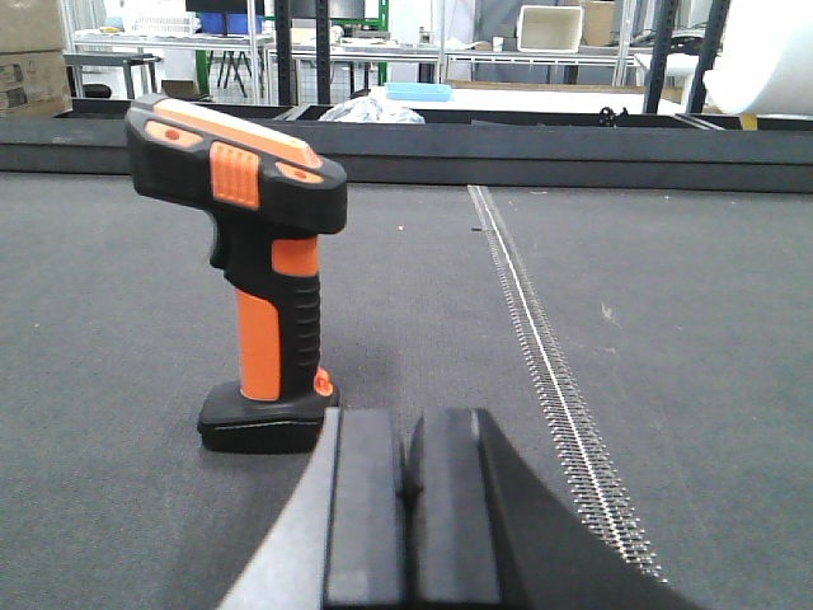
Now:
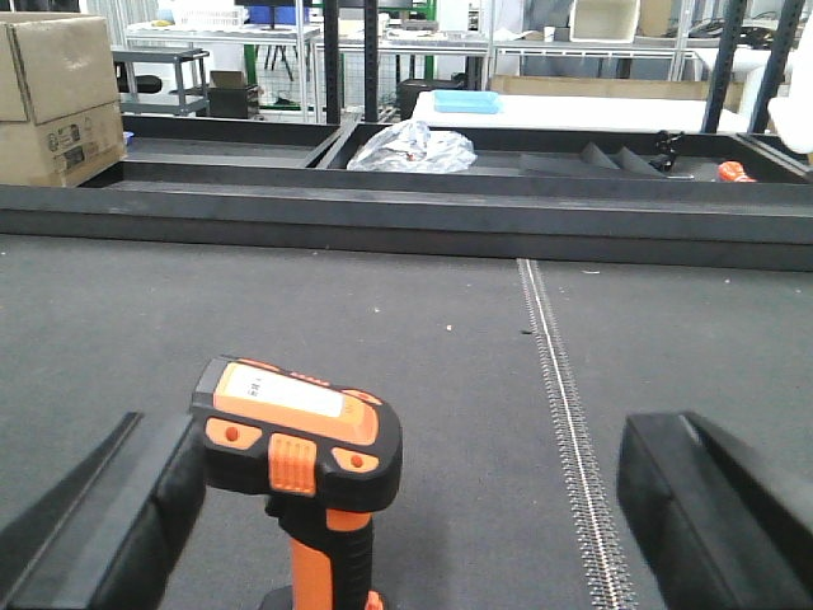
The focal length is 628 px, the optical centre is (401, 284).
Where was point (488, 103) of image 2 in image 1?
[440, 93]
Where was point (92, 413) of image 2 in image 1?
[31, 286]
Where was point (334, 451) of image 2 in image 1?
[277, 164]
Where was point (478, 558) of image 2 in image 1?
[428, 373]
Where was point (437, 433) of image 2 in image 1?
[388, 296]
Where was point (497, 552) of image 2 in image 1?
[446, 369]
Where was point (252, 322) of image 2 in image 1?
[200, 225]
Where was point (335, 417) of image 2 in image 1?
[278, 141]
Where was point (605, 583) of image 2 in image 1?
[551, 386]
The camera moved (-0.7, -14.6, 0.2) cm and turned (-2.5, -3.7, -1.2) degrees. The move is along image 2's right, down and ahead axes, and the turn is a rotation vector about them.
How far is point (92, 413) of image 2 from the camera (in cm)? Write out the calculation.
In image 1: (31, 286)
Lens distortion: small
Without the rotation = (31, 286) rotated by (2.5, 3.7, 1.2) degrees = (84, 252)
Parallax in y = 252 - 413 = -161 px
Pixels from centre = 252 - 284 = -32 px
Depth = (focal length · move down - pixels from centre · move ahead) / parallax = (628 · (-14.6) - (-32) · 0.2) / (-161) = (-9168.8 - (-6.4)) / (-161) = -9162.4 / (-161) = 56.9 cm
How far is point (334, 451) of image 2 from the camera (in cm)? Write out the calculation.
In image 1: (277, 164)
Lens distortion: small
Without the rotation = (277, 164) rotated by (2.5, 3.7, 1.2) degrees = (321, 135)
Parallax in y = 135 - 451 = -316 px
Pixels from centre = 135 - 284 = -149 px
Depth = (focal length · move down - pixels from centre · move ahead) / parallax = (628 · (-14.6) - (-149) · 0.2) / (-316) = (-9168.8 - (-29.8)) / (-316) = -9139 / (-316) = 28.9 cm
